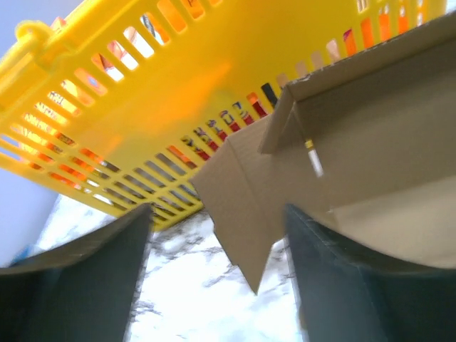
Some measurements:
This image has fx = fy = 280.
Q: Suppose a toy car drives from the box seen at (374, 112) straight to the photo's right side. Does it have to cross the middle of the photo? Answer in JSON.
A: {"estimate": "no"}
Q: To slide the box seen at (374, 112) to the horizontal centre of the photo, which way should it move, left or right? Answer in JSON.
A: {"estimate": "left"}
